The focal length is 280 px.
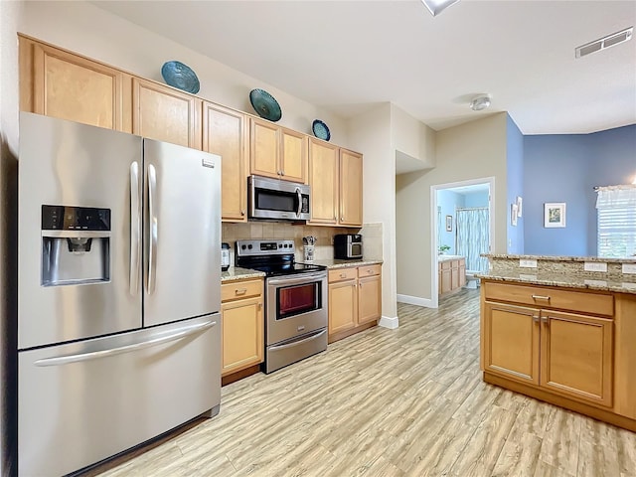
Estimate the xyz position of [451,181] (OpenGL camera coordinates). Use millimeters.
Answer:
(2120, 906, -4414)

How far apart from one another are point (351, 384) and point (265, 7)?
120 inches

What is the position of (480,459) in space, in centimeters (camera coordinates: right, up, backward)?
(90, -122, -154)

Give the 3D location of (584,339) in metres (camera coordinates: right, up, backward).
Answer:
(1.80, -0.68, -1.87)

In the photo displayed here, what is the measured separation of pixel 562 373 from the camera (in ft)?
6.41

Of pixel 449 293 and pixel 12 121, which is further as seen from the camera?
pixel 449 293

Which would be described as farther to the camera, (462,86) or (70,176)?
(462,86)

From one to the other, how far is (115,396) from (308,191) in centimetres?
243

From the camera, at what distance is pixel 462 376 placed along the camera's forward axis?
247cm

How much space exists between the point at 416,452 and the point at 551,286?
147 centimetres

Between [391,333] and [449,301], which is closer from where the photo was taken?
[391,333]

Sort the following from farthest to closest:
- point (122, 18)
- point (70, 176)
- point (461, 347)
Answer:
point (461, 347) > point (122, 18) > point (70, 176)

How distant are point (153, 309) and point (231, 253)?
4.33 ft

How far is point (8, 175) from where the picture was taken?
140 cm

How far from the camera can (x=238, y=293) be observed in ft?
7.52

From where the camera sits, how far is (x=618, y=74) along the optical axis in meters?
2.94

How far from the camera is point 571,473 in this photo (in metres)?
1.44

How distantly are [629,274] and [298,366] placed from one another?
8.62 feet

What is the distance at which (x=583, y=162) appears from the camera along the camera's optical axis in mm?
4637

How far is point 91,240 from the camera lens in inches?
57.1

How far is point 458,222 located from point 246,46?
6545 millimetres

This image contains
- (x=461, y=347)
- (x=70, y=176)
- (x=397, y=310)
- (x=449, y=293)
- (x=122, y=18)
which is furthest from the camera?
(x=449, y=293)

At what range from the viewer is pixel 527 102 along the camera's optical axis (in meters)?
3.62
